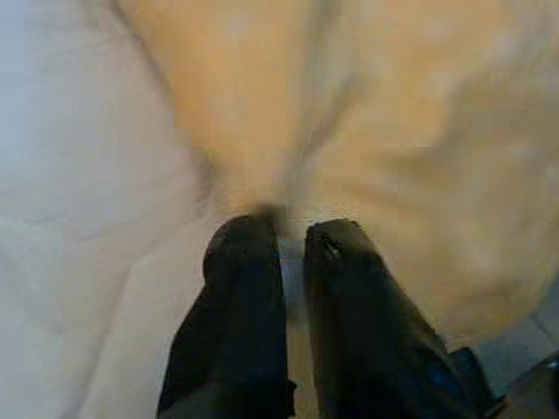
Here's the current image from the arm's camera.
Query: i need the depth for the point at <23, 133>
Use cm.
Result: It's about 18.8 cm away.
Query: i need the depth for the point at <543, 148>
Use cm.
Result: It's about 22.3 cm away.
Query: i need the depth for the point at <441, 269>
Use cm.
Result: It's about 18.8 cm away.
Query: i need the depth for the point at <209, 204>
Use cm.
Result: It's about 19.6 cm away.
